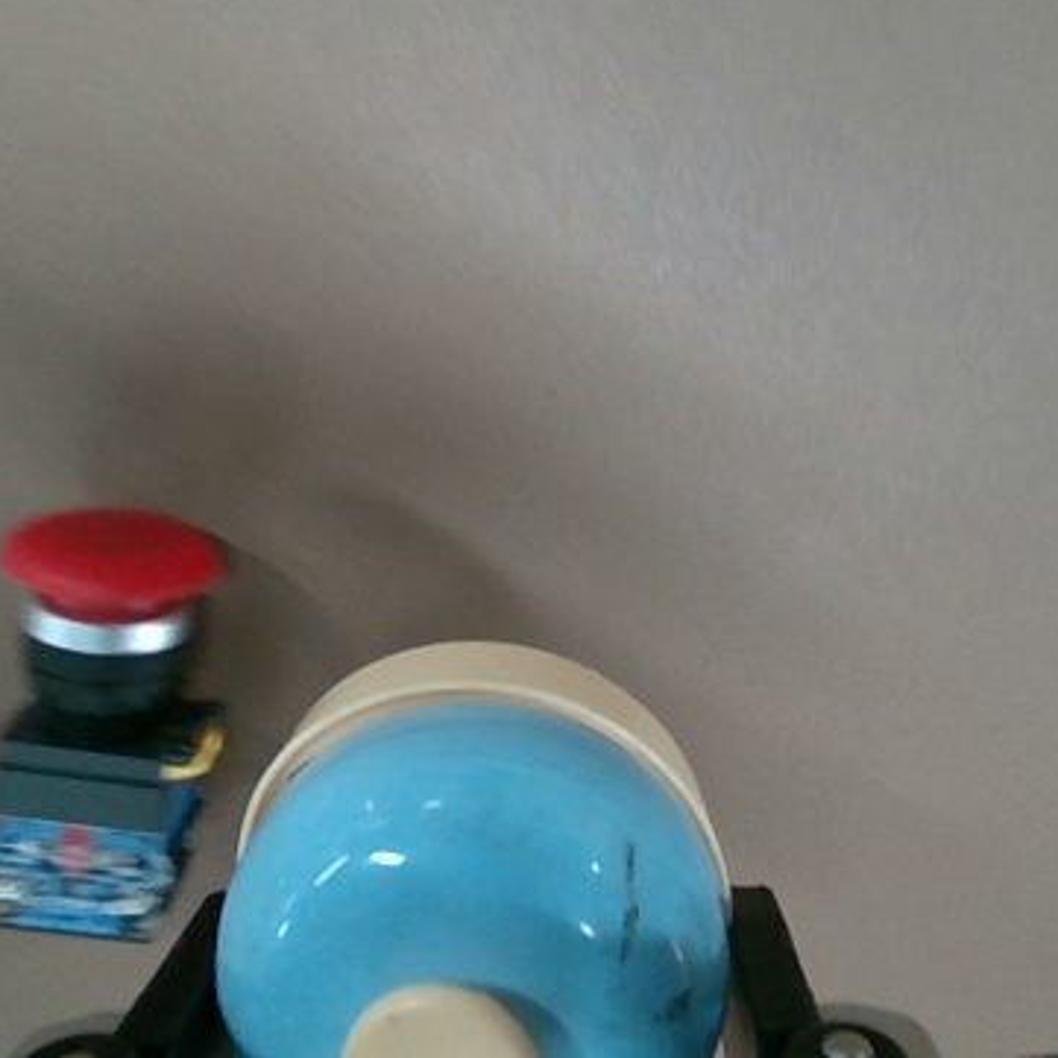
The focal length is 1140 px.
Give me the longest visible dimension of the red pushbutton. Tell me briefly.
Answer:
I'd say 0.038 m.
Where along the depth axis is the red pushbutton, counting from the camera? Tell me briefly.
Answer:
Estimated at 0.200 m.
